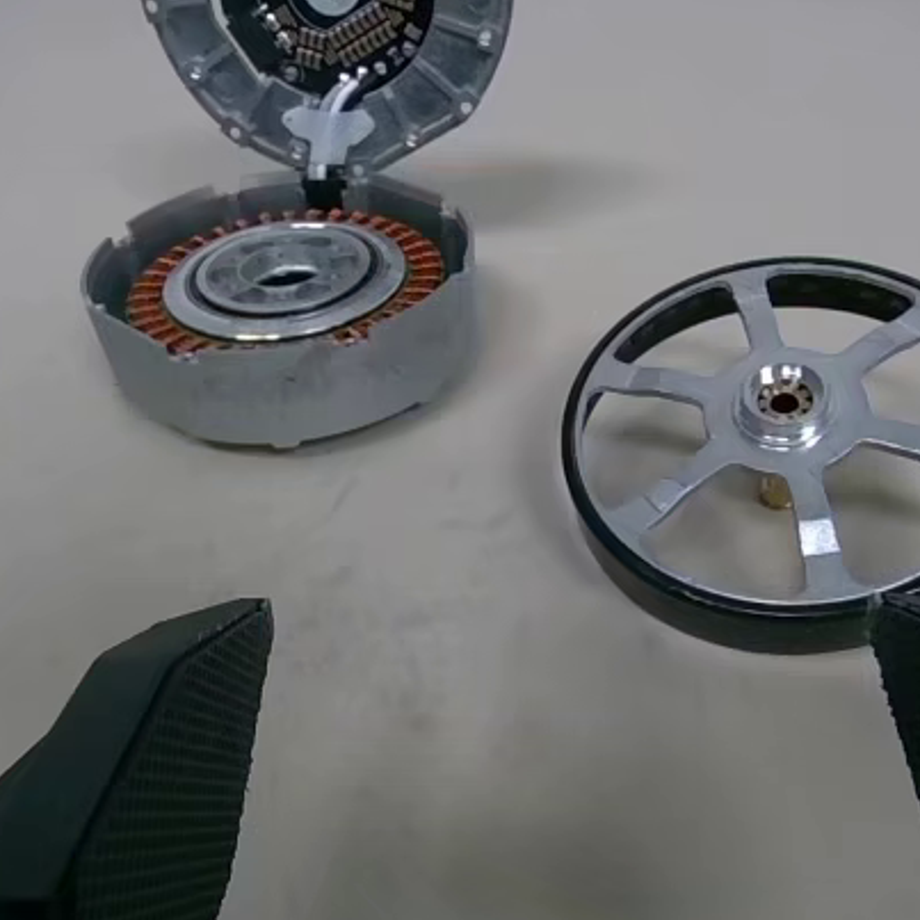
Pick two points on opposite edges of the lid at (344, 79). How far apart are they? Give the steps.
Real size ≈ 8.2 cm
Opposite edges: (181, 79), (491, 79)
Size in pixels = 491 - 181 = 310 px
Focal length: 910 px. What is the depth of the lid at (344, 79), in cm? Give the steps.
Depth = focal length * real size / size in pixels = 910 * 8.2 / 310 = 24.1 cm
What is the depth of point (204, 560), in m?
0.183
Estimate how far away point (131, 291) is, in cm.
22.2
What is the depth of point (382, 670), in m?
0.161
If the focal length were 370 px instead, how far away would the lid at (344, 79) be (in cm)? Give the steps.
Depth = focal length * real size / size in pixels = 370 * 8.2 / 310 = 9.8 cm
